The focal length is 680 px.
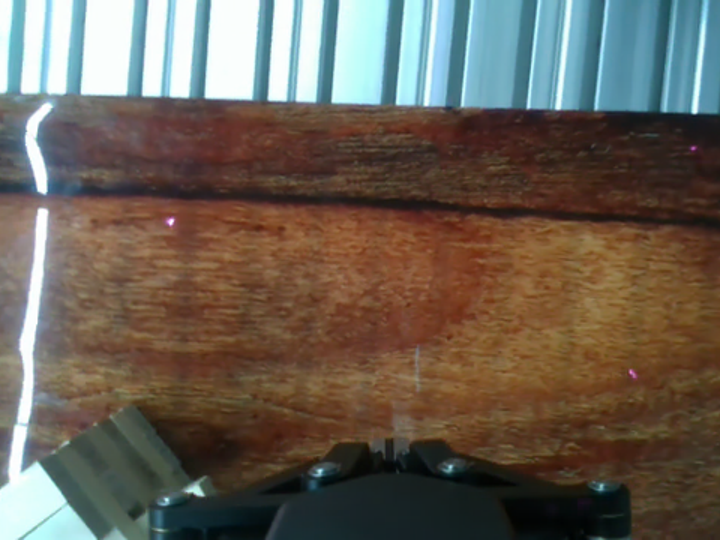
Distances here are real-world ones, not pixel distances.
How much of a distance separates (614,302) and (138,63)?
0.328 meters

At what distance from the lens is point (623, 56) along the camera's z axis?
0.395 metres

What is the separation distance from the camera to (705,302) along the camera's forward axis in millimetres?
395

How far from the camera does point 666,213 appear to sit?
396mm

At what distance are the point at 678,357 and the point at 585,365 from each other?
55 millimetres

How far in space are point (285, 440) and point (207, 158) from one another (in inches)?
7.22

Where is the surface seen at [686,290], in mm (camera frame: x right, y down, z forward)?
(195, 12, 396)

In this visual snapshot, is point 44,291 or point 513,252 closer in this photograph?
point 513,252

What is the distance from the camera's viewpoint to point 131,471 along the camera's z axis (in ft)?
1.297

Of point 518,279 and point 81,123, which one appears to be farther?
point 81,123

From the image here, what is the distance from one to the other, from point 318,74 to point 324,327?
157 millimetres

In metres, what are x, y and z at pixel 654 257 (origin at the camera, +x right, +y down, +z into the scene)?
(0.177, -0.008, 0.398)

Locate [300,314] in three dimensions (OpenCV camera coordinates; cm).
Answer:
(-3.7, 2.8, 42.8)

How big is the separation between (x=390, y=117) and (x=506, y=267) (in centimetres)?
11.6

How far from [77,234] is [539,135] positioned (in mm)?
295

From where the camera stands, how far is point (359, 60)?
41.5 cm

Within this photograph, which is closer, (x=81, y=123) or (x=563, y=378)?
(x=563, y=378)

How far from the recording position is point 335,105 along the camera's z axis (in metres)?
0.417

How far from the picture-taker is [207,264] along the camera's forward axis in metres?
0.433

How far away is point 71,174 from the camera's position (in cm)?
44.1

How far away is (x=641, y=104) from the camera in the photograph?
0.395m
